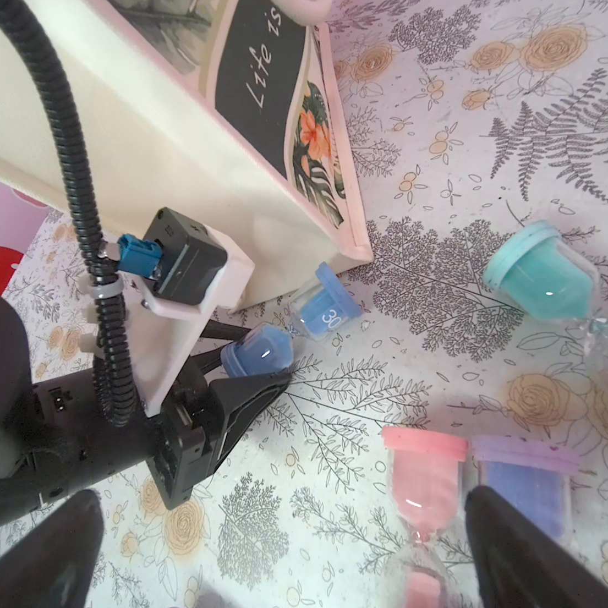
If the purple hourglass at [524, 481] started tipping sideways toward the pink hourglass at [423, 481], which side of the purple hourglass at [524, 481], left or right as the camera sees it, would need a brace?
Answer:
left
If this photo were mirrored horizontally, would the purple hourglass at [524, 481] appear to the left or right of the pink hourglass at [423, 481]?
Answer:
left
